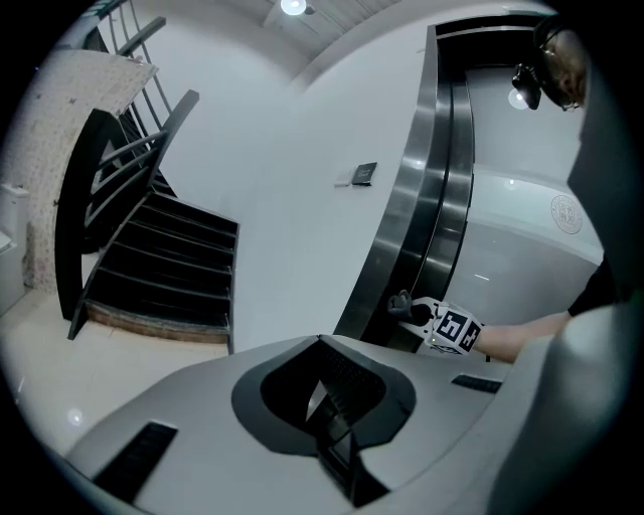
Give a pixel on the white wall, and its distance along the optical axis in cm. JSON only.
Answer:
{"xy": [292, 221], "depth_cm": 81.5}

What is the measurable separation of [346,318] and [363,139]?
731 mm

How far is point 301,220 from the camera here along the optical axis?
2.484 ft

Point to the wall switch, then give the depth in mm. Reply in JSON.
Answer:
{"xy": [359, 175], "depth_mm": 546}

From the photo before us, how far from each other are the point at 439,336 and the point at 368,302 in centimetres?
17.4

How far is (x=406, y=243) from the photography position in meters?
0.339

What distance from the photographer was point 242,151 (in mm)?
1889

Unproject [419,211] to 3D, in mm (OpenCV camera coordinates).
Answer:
(252, -105, 338)

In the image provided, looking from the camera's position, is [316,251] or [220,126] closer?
[316,251]

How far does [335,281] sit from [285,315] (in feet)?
1.081

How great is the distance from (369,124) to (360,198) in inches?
16.95

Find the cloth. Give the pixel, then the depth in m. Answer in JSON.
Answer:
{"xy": [403, 305], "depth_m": 0.343}

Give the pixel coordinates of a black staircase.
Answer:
[171,251]

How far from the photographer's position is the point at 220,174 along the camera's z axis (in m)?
1.879

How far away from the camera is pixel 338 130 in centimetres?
73.8

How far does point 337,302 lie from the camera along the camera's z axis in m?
0.477

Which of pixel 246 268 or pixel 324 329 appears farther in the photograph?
pixel 246 268

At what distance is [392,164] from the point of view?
451 millimetres

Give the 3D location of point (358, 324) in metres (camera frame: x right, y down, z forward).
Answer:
(0.099, 0.181, 0.358)

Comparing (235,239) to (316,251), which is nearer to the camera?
(316,251)

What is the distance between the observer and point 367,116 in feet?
1.954
